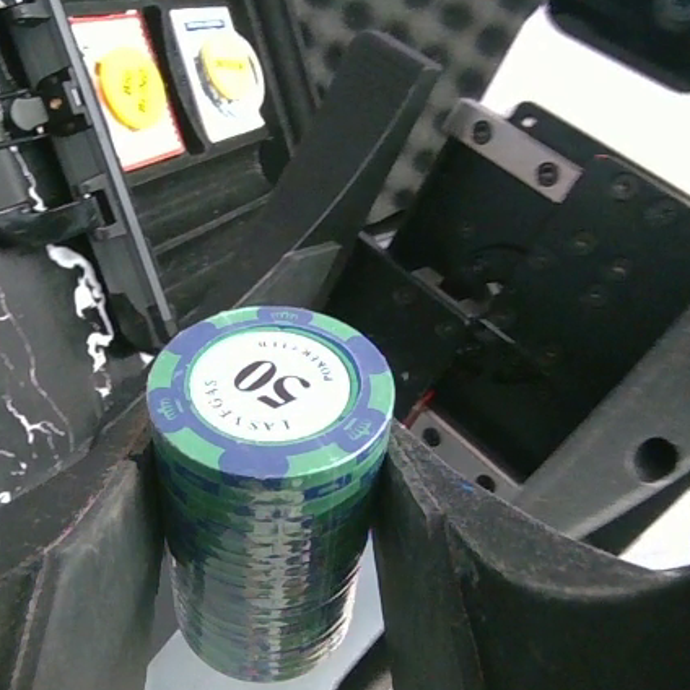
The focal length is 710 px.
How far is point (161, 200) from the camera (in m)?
0.481
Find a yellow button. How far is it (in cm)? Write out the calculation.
Position in the image: (126, 69)
Endpoints: (116, 49), (147, 127)
Size in pixels = √((147 - 116)² + (127 - 49)²) = 84 px
Physical size ≈ 4.7 cm
Distance = focal length × physical size / size in pixels = 710 × 4.7 / 84 = 39.7 cm
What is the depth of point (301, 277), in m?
0.174
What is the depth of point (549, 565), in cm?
7.1
